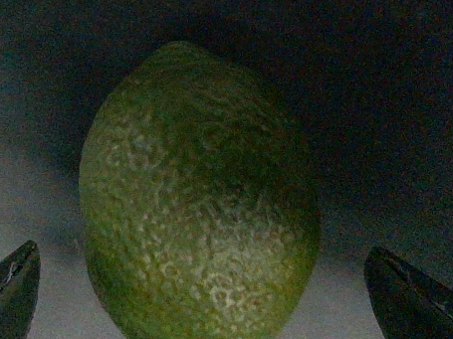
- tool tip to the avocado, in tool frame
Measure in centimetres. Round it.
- Left: 0 centimetres, up: 2 centimetres, back: 1 centimetre.
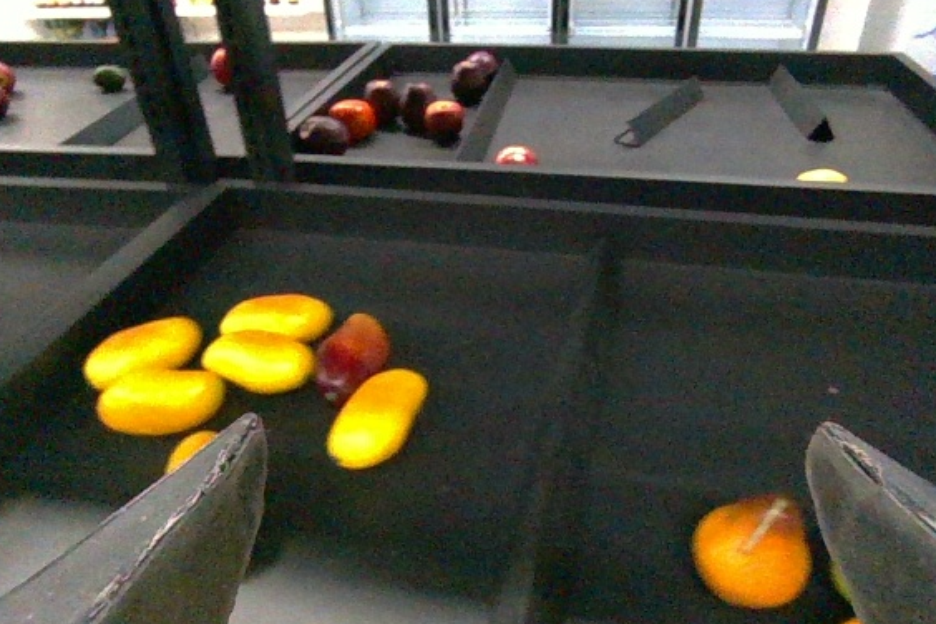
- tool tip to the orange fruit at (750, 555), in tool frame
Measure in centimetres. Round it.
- Right: 18 centimetres, down: 31 centimetres, forward: 23 centimetres.
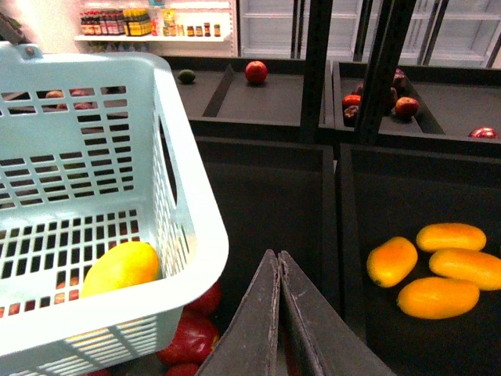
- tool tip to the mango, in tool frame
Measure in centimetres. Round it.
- Left: 13 centimetres, down: 14 centimetres, forward: 14 centimetres.
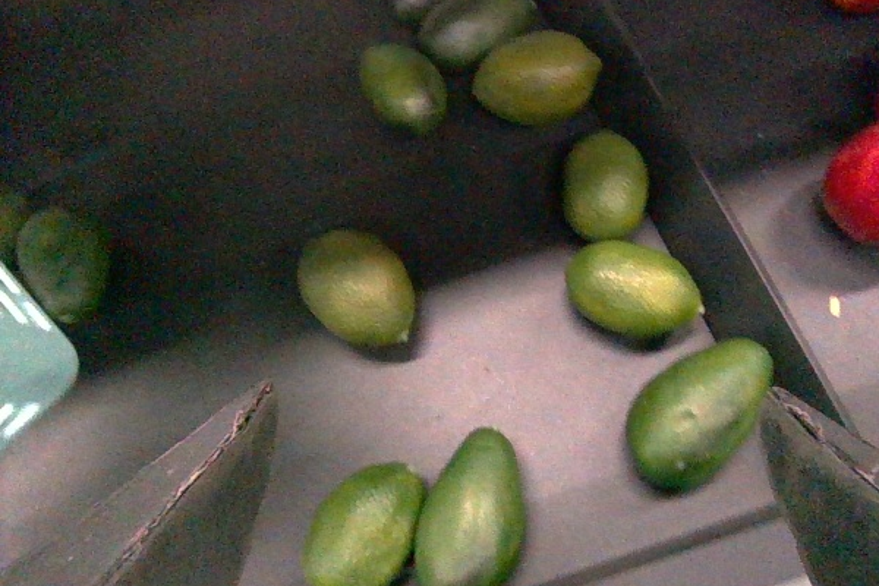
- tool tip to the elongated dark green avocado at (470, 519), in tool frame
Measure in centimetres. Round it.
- Left: 1 centimetre, down: 18 centimetres, forward: 11 centimetres.
